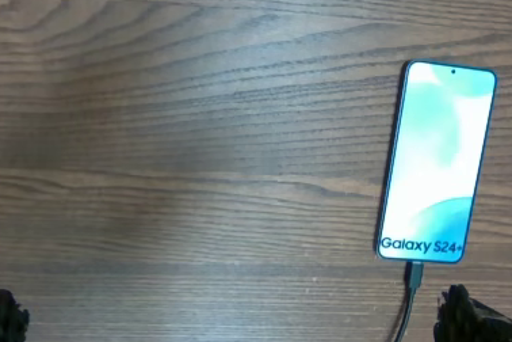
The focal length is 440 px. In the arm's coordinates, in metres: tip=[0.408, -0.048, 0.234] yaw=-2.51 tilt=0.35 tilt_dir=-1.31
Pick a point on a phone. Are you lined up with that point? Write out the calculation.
Phone: pixel (446, 90)
Where the gripper would land: (192, 163)
Offset right in the image ≈ 0.193 m
Offset up in the image ≈ 0.057 m
Image right, in the arm's axes = (cos(yaw), sin(yaw)) = (cos(-2.51), sin(-2.51)) = (-0.807, -0.590)
Image up, in the arm's axes = (-sin(yaw), cos(yaw)) = (0.590, -0.807)
Move = offset right × image right + offset up × image up = 0.193 × (-0.807, -0.590) + 0.057 × (0.590, -0.807) = (-0.122, -0.160) m
New position = tip + move = (0.408, -0.048) + (-0.122, -0.160) = (0.286, -0.208) m
Length of the move = √((-0.122)² + (-0.160)²) = 0.201 m
Lined up (within 0.02 m)? 0.201 ≥ 0.02, so no
